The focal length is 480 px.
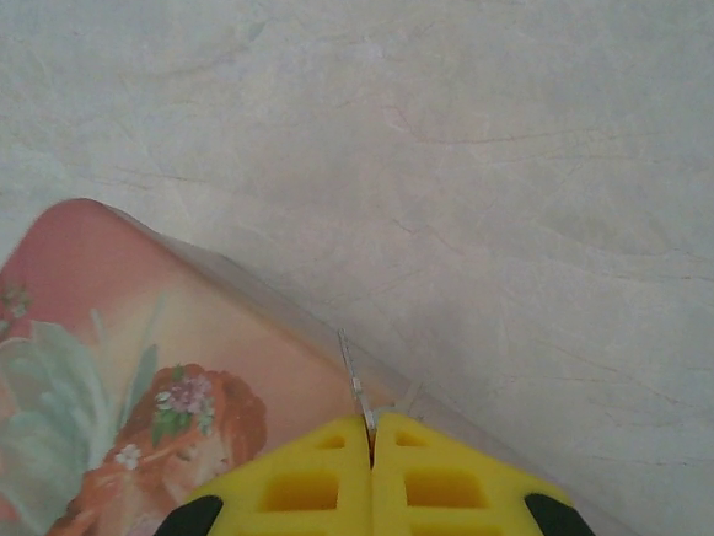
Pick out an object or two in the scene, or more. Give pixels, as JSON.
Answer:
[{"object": "thin key", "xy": [350, 364]}]

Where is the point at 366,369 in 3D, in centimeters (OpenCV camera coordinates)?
(0.4, 4.0, 19.3)

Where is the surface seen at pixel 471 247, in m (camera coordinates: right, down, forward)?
(0.047, -0.008, 0.198)

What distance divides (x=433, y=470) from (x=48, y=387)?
0.11 metres

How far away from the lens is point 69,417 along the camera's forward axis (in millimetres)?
125

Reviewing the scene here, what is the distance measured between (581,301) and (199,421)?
148mm

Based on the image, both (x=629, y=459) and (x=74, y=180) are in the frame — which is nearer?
(x=629, y=459)

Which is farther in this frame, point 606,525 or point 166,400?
point 606,525

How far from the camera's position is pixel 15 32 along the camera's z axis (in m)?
0.24

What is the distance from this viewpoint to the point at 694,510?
175 mm

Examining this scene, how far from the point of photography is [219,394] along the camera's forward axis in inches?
4.81

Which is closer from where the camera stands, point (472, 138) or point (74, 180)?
point (472, 138)

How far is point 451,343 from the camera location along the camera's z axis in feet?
0.64

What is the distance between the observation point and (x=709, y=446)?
0.18m

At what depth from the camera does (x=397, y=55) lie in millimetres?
213

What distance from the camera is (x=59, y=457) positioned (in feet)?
0.41

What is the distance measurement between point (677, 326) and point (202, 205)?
0.20 meters

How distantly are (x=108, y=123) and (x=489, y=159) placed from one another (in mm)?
178
